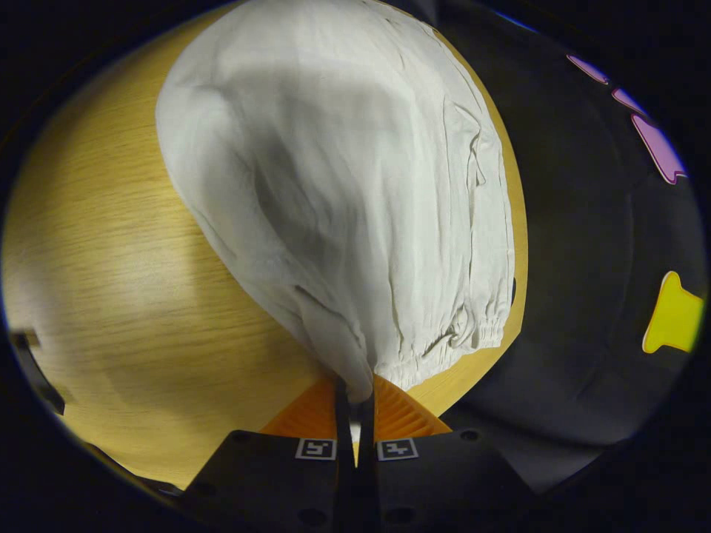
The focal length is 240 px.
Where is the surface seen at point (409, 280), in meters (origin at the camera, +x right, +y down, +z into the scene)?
(0.034, 0.010, 0.147)

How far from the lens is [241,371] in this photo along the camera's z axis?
0.318ft

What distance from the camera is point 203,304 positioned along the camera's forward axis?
87mm

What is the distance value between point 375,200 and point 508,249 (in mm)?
225

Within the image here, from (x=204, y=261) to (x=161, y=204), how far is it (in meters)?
0.036

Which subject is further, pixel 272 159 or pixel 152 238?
pixel 272 159

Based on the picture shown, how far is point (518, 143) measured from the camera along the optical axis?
36.9 centimetres

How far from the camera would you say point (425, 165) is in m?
0.154

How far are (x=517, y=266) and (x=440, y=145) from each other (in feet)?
1.036

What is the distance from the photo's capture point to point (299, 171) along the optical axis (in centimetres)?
10.2

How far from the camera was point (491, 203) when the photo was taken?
23.2cm

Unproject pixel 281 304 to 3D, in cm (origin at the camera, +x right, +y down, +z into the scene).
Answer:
(-3.4, 2.0, 10.4)

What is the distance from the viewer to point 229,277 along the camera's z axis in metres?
0.095

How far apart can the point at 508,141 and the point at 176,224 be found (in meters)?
0.588

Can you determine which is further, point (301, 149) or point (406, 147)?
point (406, 147)

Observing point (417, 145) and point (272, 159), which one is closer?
point (272, 159)

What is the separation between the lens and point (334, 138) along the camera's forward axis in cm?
11.0
